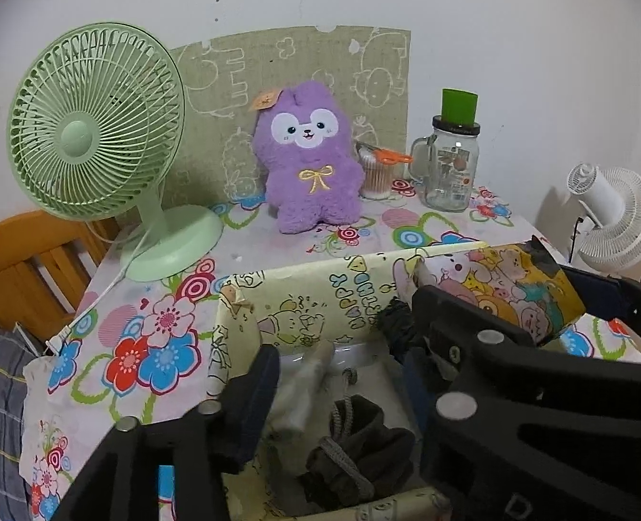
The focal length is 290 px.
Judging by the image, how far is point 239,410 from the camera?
0.073m

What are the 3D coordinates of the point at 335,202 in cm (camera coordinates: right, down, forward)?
(1.9, -7.7, 38.3)

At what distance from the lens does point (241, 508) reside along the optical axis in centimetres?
8.4

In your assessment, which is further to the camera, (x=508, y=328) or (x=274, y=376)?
(x=274, y=376)

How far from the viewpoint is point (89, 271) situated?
506 millimetres

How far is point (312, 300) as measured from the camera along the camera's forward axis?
0.199m

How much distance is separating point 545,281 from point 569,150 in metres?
0.774

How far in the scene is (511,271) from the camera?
0.104 metres

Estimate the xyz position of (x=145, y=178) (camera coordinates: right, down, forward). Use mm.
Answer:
(-187, -89, 264)

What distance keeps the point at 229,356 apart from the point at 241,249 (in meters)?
0.250

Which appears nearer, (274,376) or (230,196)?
(274,376)

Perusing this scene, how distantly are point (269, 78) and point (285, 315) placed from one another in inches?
14.75

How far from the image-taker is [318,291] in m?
0.196

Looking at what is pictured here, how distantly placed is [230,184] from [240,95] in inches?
6.14

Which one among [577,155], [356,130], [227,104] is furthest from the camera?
[577,155]

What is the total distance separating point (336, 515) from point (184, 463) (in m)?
0.066

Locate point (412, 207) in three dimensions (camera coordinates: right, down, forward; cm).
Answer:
(14.2, -8.3, 43.7)

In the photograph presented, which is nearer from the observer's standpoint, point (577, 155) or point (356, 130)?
point (356, 130)

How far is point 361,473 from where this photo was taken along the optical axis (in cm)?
11.7

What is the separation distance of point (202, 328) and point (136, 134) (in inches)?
8.08

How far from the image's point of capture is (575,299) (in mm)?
93

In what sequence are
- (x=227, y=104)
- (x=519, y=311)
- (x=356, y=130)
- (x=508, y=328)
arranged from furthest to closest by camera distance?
1. (x=356, y=130)
2. (x=227, y=104)
3. (x=519, y=311)
4. (x=508, y=328)

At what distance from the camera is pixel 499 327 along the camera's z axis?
0.219 ft
